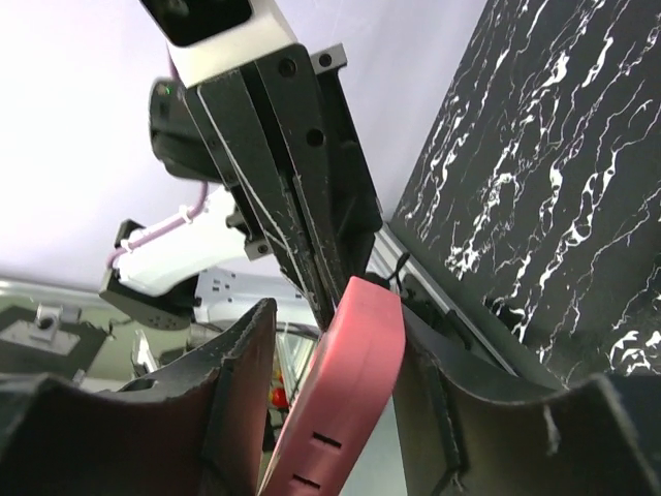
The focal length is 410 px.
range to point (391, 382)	99 mm
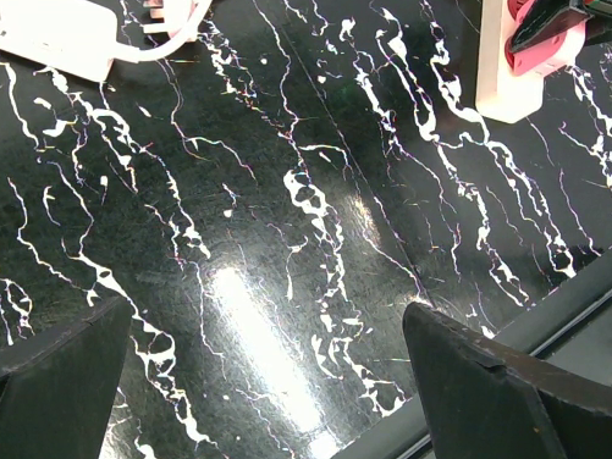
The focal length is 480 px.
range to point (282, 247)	361 mm
